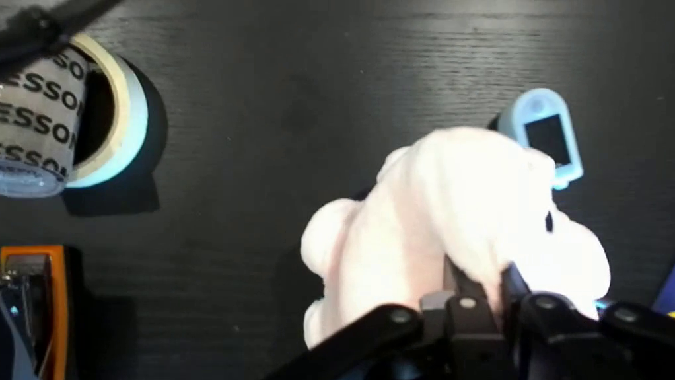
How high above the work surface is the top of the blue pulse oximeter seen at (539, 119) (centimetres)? 3.5 cm
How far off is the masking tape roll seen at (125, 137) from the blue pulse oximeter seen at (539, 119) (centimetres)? 24.6 cm
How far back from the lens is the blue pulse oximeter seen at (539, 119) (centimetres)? 29.4 cm
